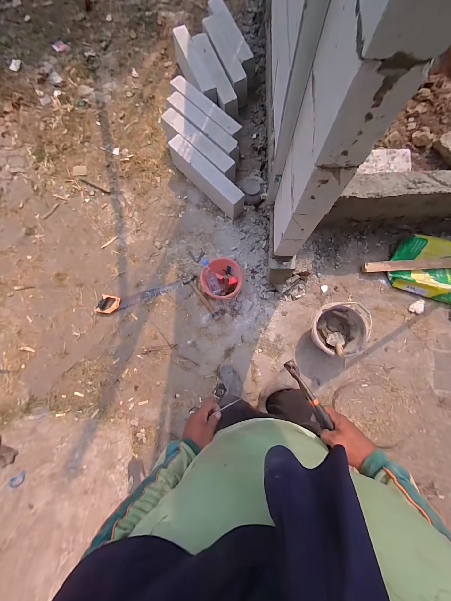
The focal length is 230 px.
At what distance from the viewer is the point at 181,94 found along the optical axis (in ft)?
4.940

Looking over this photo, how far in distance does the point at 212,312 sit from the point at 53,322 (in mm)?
998

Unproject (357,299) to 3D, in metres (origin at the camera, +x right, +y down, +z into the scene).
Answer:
(0.786, -0.009, 1.392)

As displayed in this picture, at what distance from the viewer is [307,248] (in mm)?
1365

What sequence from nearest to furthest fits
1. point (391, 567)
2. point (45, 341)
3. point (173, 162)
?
point (391, 567) → point (45, 341) → point (173, 162)

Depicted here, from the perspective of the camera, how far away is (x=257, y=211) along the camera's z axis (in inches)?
61.59

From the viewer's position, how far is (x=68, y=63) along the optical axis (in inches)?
72.41

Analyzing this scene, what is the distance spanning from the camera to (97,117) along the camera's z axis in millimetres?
1749

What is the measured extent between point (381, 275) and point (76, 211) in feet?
6.679

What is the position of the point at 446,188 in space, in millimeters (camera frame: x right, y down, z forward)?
(1005, -512, 1063)

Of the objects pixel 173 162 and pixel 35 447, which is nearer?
pixel 35 447

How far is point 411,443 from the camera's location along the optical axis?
1.243 meters

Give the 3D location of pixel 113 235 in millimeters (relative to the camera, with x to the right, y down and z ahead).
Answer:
(-753, -442, 1575)

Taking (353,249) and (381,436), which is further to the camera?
(353,249)

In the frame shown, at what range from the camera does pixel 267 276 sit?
1436 mm

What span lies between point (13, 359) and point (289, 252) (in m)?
1.684

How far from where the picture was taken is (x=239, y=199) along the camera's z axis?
1.387 meters

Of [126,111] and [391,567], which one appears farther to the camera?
[126,111]

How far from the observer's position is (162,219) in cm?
157.4

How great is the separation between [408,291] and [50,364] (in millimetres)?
2148

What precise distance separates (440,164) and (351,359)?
125.0 centimetres

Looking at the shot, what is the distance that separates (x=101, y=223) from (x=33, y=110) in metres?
1.143

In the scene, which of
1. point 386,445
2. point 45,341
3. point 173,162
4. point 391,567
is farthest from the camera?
point 173,162
